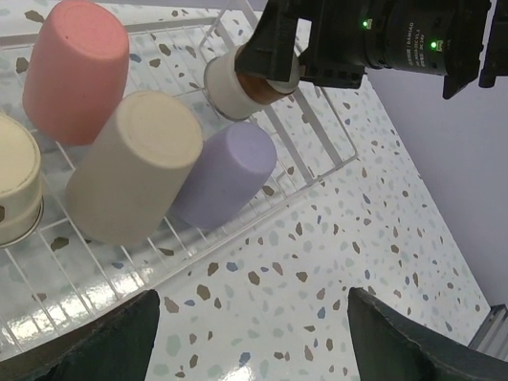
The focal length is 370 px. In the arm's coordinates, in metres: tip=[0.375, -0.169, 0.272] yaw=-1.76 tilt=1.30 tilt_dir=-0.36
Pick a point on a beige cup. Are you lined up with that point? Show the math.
Beige cup: pixel (122, 189)
Spot straight below the gripper: (114, 352)
Offset right in the image ≈ -0.038 m, after correcting for the viewing angle (in raw pixels, the point is right of the landing spot)
Offset up in the image ≈ 0.097 m
Image right, in the arm's axes = (cos(yaw), sin(yaw)) = (cos(-1.76), sin(-1.76)) = (-0.188, -0.982)
Image up, in the arm's axes = (-sin(yaw), cos(yaw)) = (0.982, -0.188)
Move = offset right × image right + offset up × image up = -0.038 × (-0.188, -0.982) + 0.097 × (0.982, -0.188) = (0.102, 0.019) m
Target = tip + move = (0.375, -0.169) + (0.102, 0.019) = (0.477, -0.150) m
Length of the move = √(0.102² + 0.019²) = 0.104 m
Lined up (within 0.02 m)? 0.104 ≥ 0.02, so no
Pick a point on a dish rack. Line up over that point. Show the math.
Dish rack: pixel (32, 291)
Spot straight below the gripper: (114, 352)
Offset right in the image ≈ -0.078 m
Offset up in the image ≈ 0.046 m
Image right, in the arm's axes = (cos(yaw), sin(yaw)) = (cos(-1.76), sin(-1.76)) = (-0.188, -0.982)
Image up, in the arm's axes = (-sin(yaw), cos(yaw)) = (0.982, -0.188)
Move = offset right × image right + offset up × image up = -0.078 × (-0.188, -0.982) + 0.046 × (0.982, -0.188) = (0.060, 0.068) m
Target = tip + move = (0.375, -0.169) + (0.060, 0.068) = (0.435, -0.101) m
Length of the move = √(0.060² + 0.068²) = 0.091 m
Lined up already (within 0.02 m)? 0.091 ≥ 0.02, so no
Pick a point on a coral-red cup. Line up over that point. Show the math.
Coral-red cup: pixel (78, 66)
Spot straight below the gripper: (114, 352)
Offset right in the image ≈ -0.083 m
Offset up in the image ≈ 0.181 m
Image right, in the arm's axes = (cos(yaw), sin(yaw)) = (cos(-1.76), sin(-1.76)) = (-0.188, -0.982)
Image up, in the arm's axes = (-sin(yaw), cos(yaw)) = (0.982, -0.188)
Move = offset right × image right + offset up × image up = -0.083 × (-0.188, -0.982) + 0.181 × (0.982, -0.188) = (0.193, 0.047) m
Target = tip + move = (0.375, -0.169) + (0.193, 0.047) = (0.568, -0.122) m
Length of the move = √(0.193² + 0.047²) = 0.199 m
Lined up already (within 0.02 m)? 0.199 ≥ 0.02, so no
